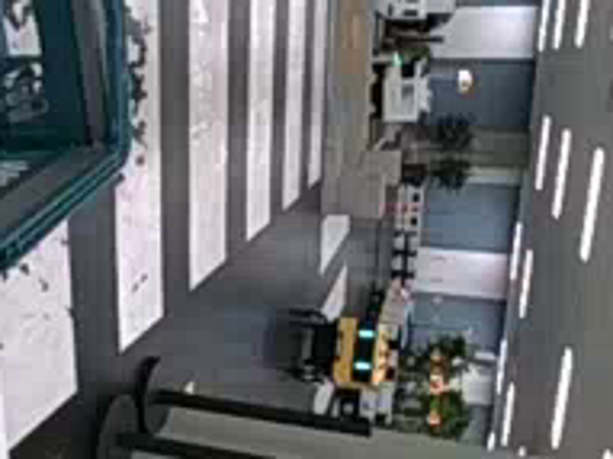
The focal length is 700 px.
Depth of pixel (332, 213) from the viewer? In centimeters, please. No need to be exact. 664 cm
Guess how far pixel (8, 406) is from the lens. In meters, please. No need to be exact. 1.77 m
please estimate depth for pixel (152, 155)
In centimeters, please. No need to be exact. 262 cm
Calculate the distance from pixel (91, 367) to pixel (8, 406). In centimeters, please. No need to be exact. 49 cm
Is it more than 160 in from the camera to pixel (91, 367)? Nope
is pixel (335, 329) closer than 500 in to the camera Yep
